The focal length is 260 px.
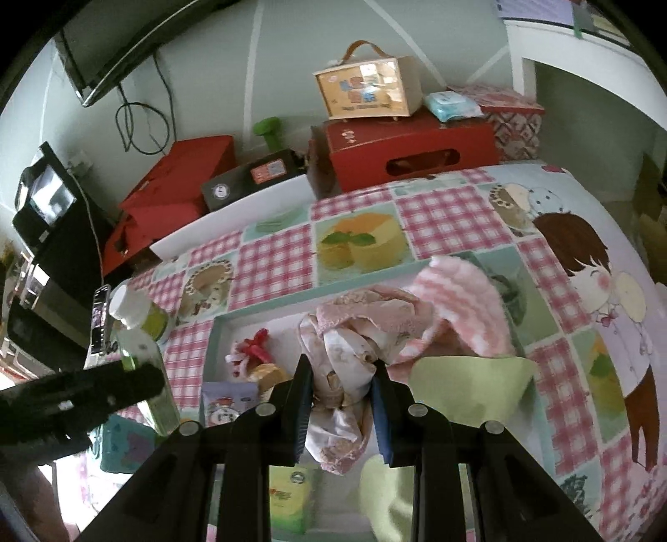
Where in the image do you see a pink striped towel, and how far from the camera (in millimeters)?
(463,309), 161 millimeters

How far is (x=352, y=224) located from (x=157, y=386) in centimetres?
28.8

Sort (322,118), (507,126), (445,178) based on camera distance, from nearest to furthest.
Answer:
(445,178), (507,126), (322,118)

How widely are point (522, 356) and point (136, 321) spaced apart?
438 mm

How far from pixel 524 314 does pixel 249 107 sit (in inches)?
28.40

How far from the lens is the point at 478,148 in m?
0.379

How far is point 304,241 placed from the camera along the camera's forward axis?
1.116 feet

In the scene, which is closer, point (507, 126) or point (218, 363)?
point (218, 363)

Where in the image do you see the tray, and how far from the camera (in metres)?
(217, 334), 0.270 metres

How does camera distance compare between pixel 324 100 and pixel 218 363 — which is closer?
pixel 218 363

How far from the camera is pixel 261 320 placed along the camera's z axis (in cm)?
27.6

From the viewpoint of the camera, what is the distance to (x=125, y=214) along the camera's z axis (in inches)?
22.11

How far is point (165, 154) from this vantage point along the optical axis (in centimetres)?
54.9

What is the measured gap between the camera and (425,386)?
0.547 feet

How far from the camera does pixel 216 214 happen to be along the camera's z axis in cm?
42.8

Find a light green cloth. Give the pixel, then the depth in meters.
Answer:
(471,388), 0.156 meters

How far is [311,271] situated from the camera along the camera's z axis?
30.6cm

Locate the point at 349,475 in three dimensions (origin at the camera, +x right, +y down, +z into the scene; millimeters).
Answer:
(9, 144, 168)

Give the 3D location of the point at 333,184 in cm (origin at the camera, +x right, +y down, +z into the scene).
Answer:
(-0.9, -23.4, 51.2)

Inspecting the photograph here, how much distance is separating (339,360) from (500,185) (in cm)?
35.9
